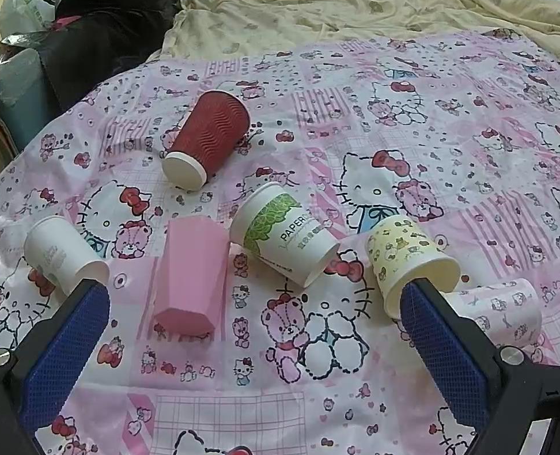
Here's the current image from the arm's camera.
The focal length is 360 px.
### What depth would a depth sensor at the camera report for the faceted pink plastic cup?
285 millimetres.

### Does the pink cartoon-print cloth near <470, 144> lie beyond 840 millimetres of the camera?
No.

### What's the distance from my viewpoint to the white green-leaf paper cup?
301 millimetres.

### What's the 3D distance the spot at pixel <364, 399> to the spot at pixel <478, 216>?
221 millimetres.

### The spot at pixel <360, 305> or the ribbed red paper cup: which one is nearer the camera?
The spot at pixel <360, 305>.

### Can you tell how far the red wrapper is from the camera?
Not visible.

